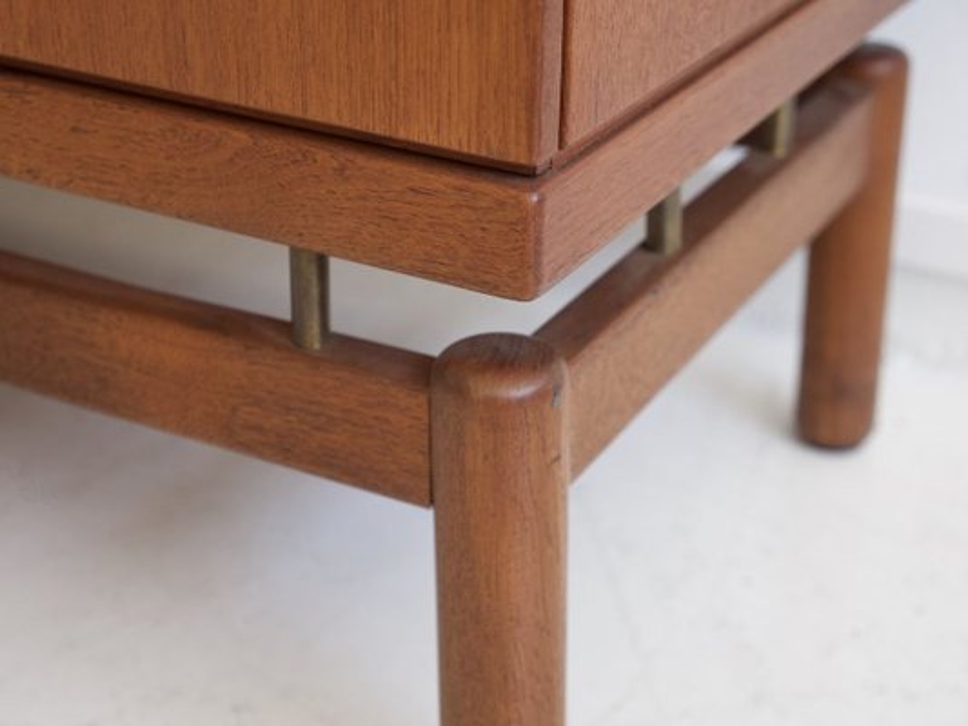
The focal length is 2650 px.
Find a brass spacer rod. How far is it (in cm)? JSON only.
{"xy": [309, 298], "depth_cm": 103.5}
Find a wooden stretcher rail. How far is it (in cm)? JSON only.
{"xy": [707, 267], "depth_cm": 114.4}
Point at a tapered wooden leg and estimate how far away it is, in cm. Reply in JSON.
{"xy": [854, 274], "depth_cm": 138.6}
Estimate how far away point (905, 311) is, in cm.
156.2
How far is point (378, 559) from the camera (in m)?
1.298
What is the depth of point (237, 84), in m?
0.961
